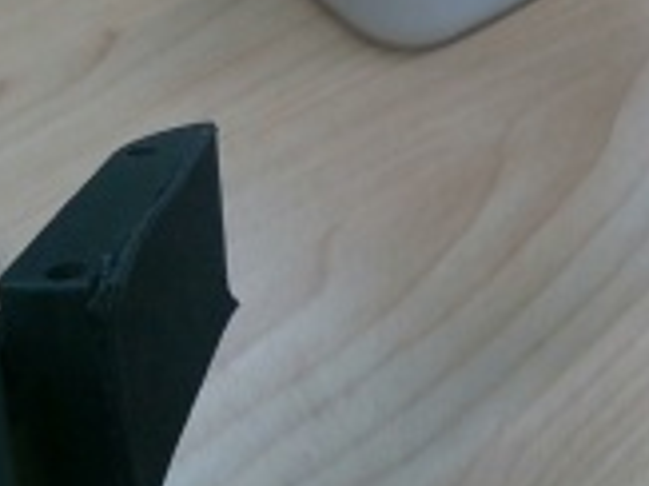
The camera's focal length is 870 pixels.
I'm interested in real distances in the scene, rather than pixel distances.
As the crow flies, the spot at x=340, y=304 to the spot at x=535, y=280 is 1.8 inches.
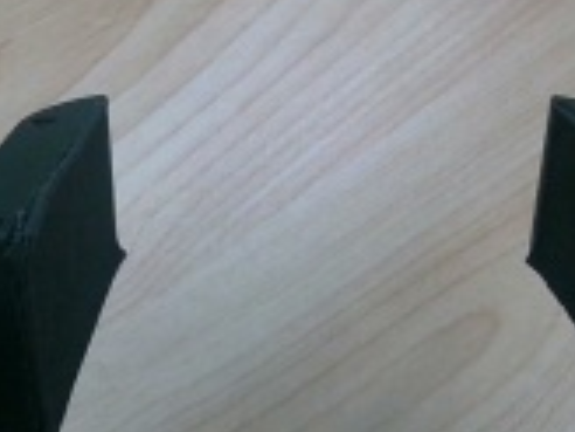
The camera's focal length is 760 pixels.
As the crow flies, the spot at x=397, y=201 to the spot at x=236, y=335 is 1.9 inches.
